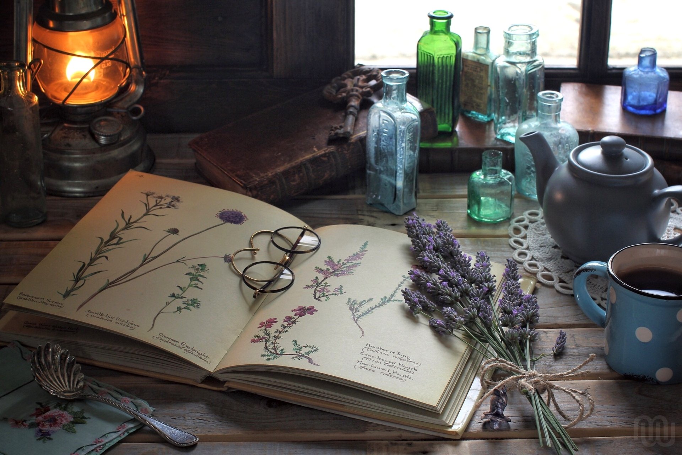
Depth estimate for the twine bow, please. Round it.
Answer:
Roughly 31 inches.
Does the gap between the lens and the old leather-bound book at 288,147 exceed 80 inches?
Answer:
no
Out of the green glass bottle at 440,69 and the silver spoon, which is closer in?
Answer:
The silver spoon is the nearer one.
